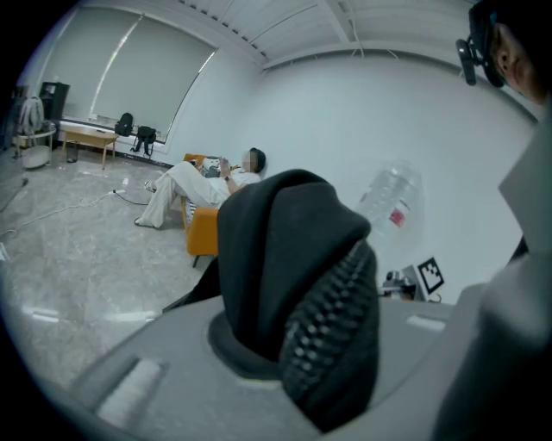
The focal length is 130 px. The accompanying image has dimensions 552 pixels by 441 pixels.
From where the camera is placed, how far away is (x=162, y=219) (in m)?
0.94

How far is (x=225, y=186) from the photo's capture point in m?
1.14

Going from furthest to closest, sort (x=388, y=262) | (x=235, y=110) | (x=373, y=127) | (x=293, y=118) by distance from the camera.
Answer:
(x=235, y=110), (x=293, y=118), (x=373, y=127), (x=388, y=262)

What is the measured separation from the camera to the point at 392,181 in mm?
480

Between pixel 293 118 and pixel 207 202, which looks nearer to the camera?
pixel 207 202

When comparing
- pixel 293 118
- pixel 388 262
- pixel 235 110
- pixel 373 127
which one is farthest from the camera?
pixel 235 110

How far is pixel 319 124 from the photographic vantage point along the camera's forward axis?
1.01m

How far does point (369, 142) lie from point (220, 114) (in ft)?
8.12

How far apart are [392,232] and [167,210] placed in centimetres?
163.0

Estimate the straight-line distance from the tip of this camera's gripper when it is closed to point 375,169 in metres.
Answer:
0.94

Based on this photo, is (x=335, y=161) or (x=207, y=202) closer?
(x=335, y=161)

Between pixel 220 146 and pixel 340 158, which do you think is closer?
pixel 340 158

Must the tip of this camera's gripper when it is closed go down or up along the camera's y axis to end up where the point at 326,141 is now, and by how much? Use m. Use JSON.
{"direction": "up", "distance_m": 0.696}

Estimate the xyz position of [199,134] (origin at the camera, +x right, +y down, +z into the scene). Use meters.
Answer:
(-1.488, -1.532, 1.891)

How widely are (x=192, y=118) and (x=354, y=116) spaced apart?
2506 millimetres

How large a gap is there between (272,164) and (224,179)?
0.52 m

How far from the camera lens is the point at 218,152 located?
87.92 inches

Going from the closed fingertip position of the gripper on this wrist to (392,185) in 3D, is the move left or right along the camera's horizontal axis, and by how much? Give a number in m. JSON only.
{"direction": "right", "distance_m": 0.496}

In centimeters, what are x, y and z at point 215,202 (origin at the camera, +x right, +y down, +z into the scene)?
(-57.8, -14.0, 105.6)

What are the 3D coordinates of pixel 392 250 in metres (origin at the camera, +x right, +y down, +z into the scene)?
(0.544, 0.155, 0.520)

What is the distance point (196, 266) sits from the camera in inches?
36.20

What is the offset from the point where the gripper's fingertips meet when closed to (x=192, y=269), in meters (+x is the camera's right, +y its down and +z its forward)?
(-0.717, 0.350, 0.774)

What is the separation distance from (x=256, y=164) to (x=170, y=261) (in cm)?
117.3

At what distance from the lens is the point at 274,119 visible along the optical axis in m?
1.40

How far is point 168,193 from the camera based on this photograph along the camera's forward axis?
0.91 metres

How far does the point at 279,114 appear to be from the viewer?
1.35m

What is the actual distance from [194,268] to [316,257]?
1.17m
